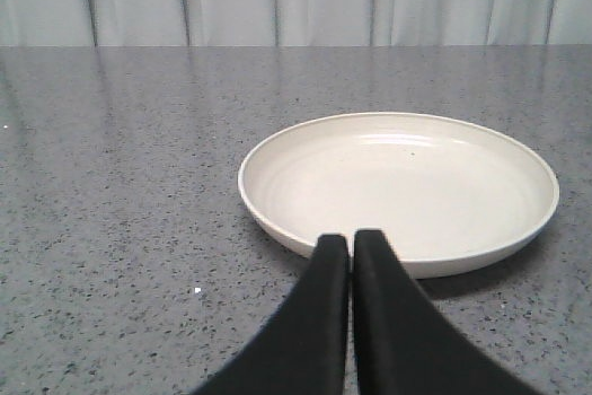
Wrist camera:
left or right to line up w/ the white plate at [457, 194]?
Right.
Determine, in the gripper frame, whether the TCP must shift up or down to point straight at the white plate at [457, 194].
Down.
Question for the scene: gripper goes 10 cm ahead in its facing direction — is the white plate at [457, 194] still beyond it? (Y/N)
Y
